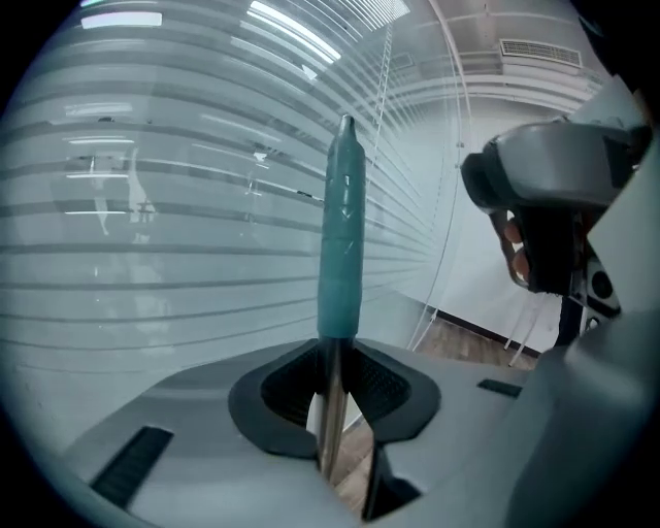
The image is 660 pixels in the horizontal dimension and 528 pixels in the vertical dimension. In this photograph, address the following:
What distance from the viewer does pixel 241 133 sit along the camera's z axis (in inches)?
3.97

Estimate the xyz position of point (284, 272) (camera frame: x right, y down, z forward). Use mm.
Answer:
(-51, 10, 166)

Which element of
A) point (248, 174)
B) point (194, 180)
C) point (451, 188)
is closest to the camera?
point (194, 180)

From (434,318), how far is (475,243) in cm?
95.4

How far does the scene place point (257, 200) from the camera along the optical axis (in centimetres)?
12.9

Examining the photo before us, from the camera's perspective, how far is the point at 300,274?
181mm

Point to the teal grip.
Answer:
(340, 238)

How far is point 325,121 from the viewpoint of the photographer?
148 millimetres

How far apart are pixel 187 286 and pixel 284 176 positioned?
134 mm

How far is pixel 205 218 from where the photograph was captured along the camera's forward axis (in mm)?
103

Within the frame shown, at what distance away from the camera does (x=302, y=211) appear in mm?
164

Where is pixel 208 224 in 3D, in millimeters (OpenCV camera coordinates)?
(-100, -32, 106)

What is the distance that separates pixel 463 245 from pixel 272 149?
1.92m

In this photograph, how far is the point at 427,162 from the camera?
0.34m

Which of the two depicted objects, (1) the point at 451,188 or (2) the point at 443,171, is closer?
(2) the point at 443,171

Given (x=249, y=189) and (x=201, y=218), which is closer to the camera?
(x=201, y=218)

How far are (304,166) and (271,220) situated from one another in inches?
2.72

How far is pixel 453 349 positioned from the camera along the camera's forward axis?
1085 millimetres
